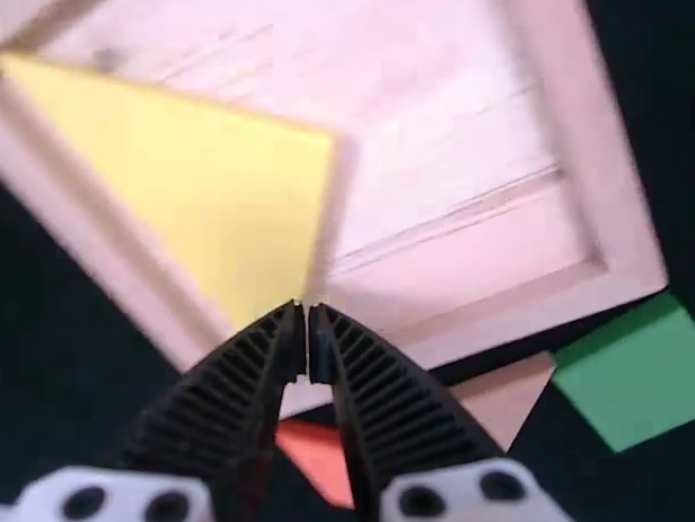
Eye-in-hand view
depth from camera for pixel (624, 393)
146 millimeters
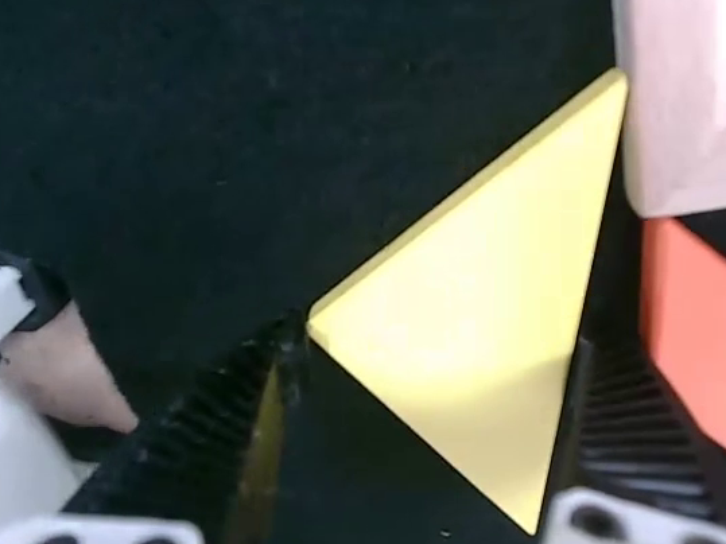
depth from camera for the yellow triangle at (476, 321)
115 millimeters
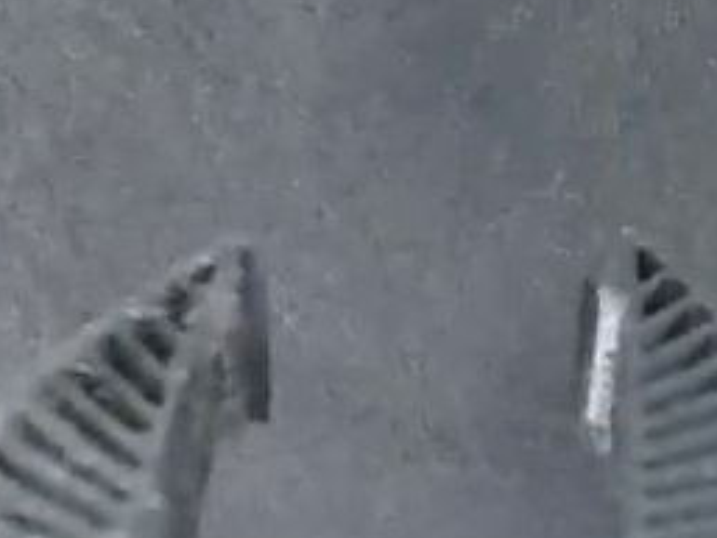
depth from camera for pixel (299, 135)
172 millimeters
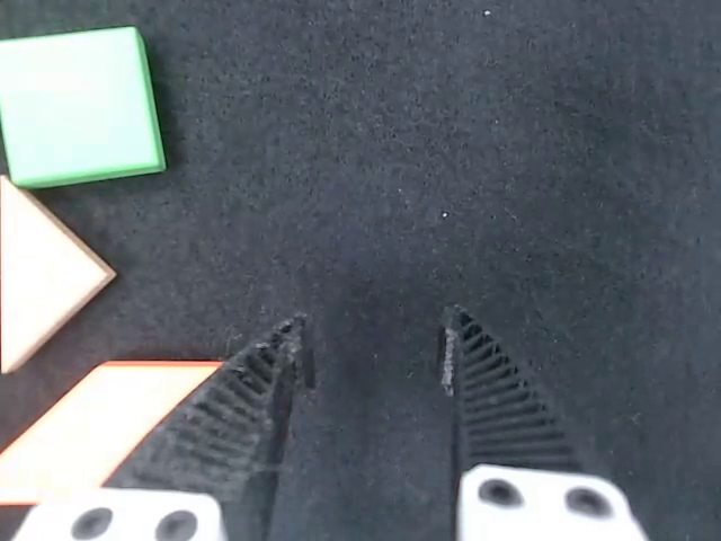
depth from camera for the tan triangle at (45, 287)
129 millimeters
